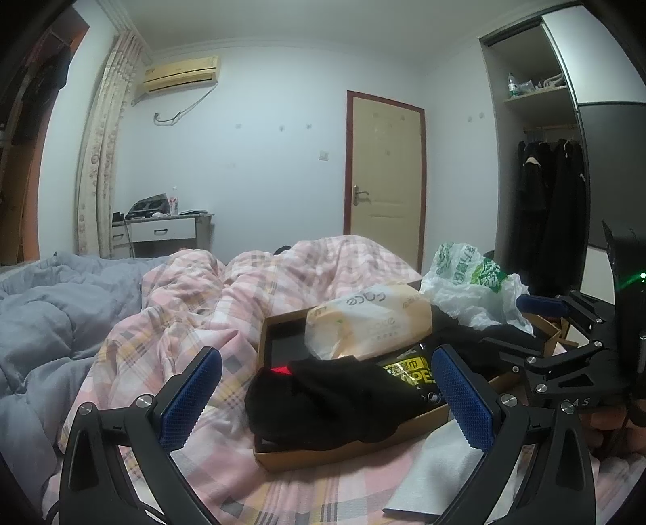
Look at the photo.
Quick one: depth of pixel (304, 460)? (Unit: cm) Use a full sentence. From the look of it, pixel (304, 460) is 15.0 centimeters from the camera.
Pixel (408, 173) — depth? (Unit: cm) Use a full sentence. The distance between the camera and pixel (408, 173) comes out to 235.5 centimeters.
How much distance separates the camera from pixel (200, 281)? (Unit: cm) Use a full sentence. The z-distance from the camera to pixel (200, 281) is 48.0 centimeters.
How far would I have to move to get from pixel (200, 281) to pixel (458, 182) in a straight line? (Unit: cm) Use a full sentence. From pixel (200, 281) to pixel (458, 182) it is 226.7 centimeters.
